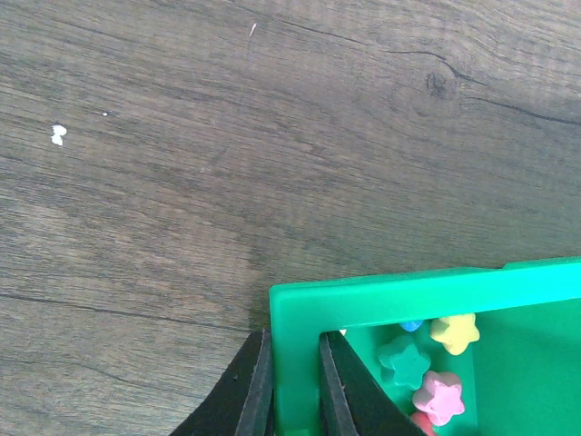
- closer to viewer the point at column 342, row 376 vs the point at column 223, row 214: The point at column 342, row 376
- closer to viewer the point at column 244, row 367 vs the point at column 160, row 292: The point at column 244, row 367
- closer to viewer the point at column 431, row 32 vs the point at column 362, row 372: The point at column 362, row 372
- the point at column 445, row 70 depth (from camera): 18.3 cm
